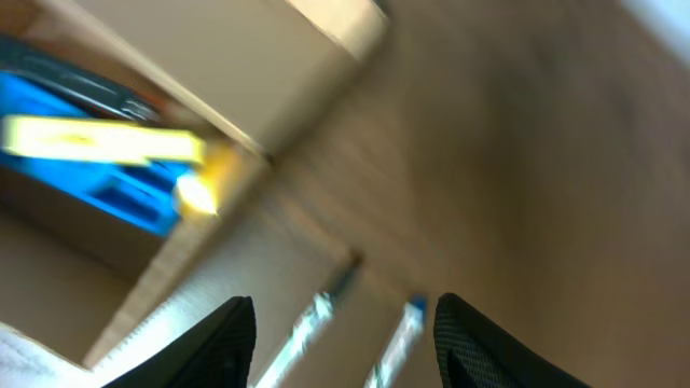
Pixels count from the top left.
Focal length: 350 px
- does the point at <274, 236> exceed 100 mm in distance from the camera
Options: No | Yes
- Yes
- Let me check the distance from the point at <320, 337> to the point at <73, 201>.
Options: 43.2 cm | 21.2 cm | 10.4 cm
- 21.2 cm
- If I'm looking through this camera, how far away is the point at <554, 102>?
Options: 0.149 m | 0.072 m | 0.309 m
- 0.309 m
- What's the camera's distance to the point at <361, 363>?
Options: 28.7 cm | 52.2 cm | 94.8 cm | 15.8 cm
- 28.7 cm
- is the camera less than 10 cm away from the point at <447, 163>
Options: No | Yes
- No
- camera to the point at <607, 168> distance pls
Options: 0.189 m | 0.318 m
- 0.318 m
